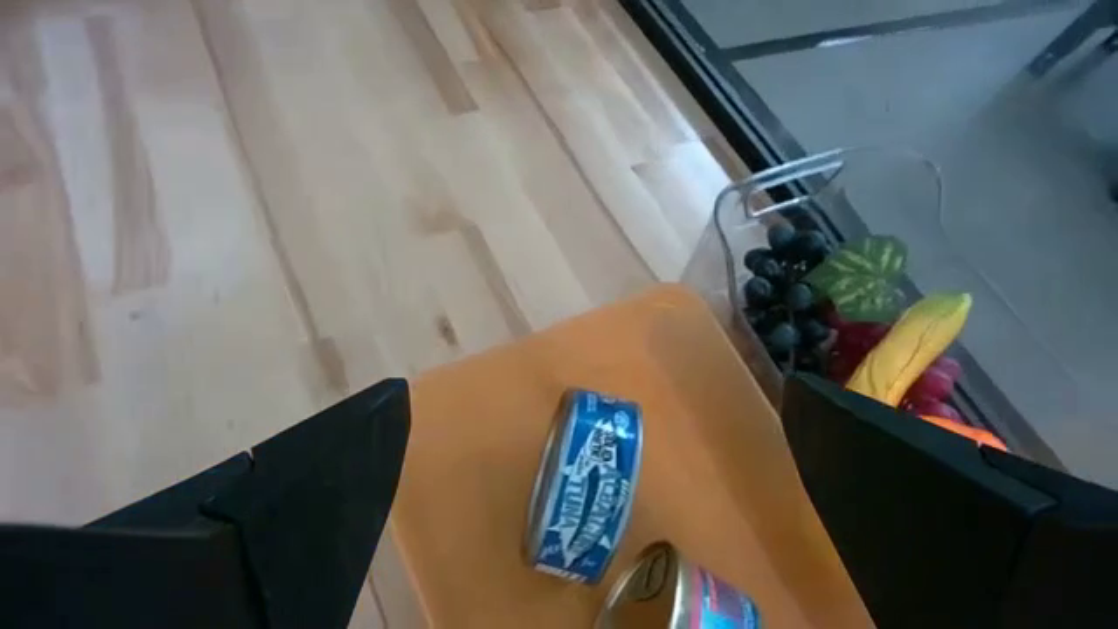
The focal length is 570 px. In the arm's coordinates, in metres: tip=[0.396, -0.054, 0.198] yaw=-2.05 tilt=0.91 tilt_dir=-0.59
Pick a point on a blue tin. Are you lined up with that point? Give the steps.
Blue tin: at (580, 507)
Spot straight below the gripper: (531, 534)
Gap right in the picture ≈ 0.017 m
Gap up in the picture ≈ 0.008 m
Picture right, in the arm's axes = (cos(yaw), sin(yaw)) = (cos(-2.05), sin(-2.05)) = (-0.461, -0.887)
Picture up, in the arm's axes = (-sin(yaw), cos(yaw)) = (0.887, -0.461)
Move = gap right × picture right + gap up × picture up = 0.017 × (-0.461, -0.887) + 0.008 × (0.887, -0.461) = (-0.001, -0.019) m
Target = tip + move = (0.396, -0.054) + (-0.001, -0.019) = (0.395, -0.073) m
Length of the move = √((-0.001)² + (-0.019)²) = 0.019 m
Lined up (within 0.02 m)? 0.019 < 0.02, so yes
